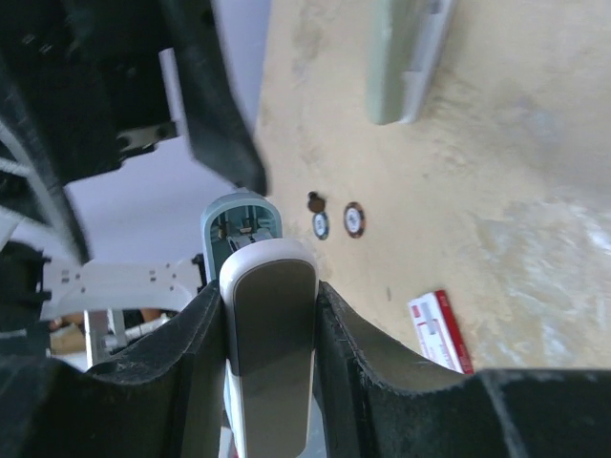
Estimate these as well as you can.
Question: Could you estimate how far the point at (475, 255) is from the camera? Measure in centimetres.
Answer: 31.1 cm from the camera.

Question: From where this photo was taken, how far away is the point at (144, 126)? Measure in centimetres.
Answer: Depth: 20.8 cm.

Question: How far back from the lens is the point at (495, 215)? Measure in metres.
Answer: Close to 0.293 m.

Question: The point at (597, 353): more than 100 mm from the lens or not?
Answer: yes

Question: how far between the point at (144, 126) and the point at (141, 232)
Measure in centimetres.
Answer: Estimated: 70.2 cm.

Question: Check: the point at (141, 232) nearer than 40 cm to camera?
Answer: no

